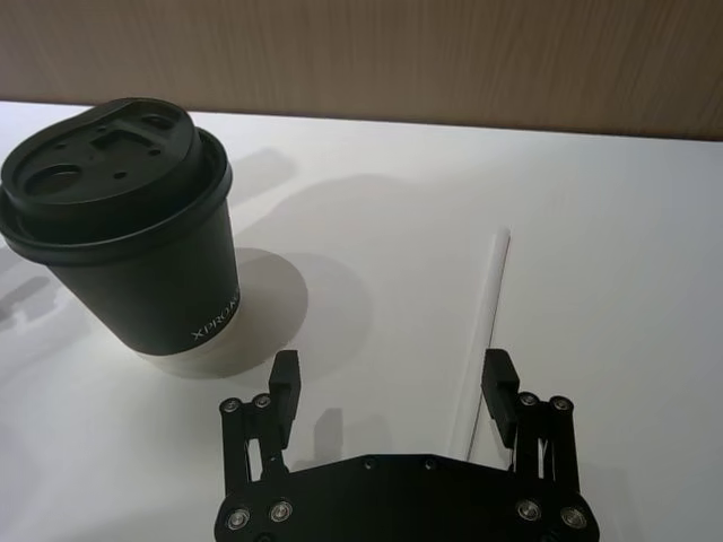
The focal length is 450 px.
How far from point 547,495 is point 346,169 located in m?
0.284

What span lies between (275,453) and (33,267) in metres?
0.232

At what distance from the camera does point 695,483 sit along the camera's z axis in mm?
195

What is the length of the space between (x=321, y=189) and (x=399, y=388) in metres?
0.170

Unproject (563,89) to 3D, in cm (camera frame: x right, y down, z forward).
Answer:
(16.1, -14.7, 35.6)

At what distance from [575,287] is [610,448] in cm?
9.9

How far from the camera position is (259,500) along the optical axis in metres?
0.106

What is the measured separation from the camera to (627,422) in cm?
21.2

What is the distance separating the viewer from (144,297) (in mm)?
178

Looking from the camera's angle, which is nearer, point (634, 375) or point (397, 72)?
point (634, 375)

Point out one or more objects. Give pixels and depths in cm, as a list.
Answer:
- thin white straw (488,309): 25.5 cm

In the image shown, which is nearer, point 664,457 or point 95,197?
point 95,197

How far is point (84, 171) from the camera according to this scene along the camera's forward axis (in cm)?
16.4

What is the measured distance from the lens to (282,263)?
0.908 feet

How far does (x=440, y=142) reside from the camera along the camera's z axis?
37.8 centimetres

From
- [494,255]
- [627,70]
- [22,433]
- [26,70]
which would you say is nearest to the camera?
[22,433]

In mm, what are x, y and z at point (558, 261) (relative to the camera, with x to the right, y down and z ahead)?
(125, -6, 284)

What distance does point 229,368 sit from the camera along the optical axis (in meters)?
0.224
